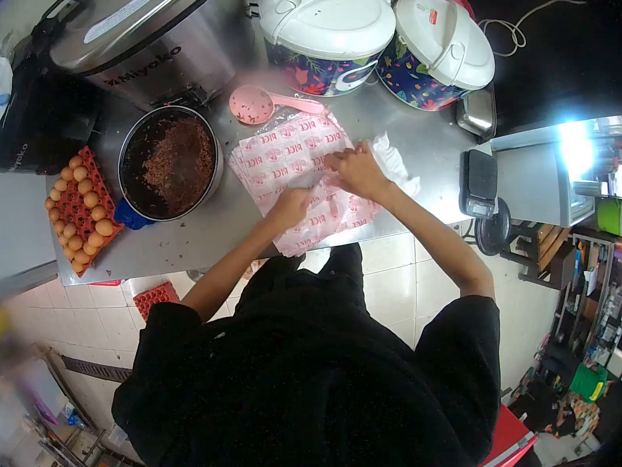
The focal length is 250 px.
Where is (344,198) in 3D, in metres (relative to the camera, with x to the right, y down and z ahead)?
(0.070, -0.072, 0.508)

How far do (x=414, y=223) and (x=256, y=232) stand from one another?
0.879 feet

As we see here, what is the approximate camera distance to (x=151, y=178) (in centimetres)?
48.9

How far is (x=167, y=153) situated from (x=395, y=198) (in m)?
0.508

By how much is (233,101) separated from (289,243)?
13.71 inches

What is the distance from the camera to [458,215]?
23.04 inches

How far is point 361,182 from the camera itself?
39.3 cm

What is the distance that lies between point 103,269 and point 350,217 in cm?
70.8

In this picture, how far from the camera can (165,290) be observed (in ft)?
3.945

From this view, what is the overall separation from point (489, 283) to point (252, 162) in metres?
0.517

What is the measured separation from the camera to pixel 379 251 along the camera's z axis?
4.916 ft

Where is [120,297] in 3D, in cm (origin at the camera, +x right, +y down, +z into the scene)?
(-130.8, 44.8, 127.3)

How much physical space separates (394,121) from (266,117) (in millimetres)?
314

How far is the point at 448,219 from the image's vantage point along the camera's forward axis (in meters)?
0.584

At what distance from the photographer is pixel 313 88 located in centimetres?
45.2

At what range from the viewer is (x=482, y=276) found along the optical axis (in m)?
0.297

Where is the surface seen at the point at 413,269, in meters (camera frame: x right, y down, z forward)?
(0.656, 0.223, 1.446)

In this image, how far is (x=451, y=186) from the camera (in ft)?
1.881
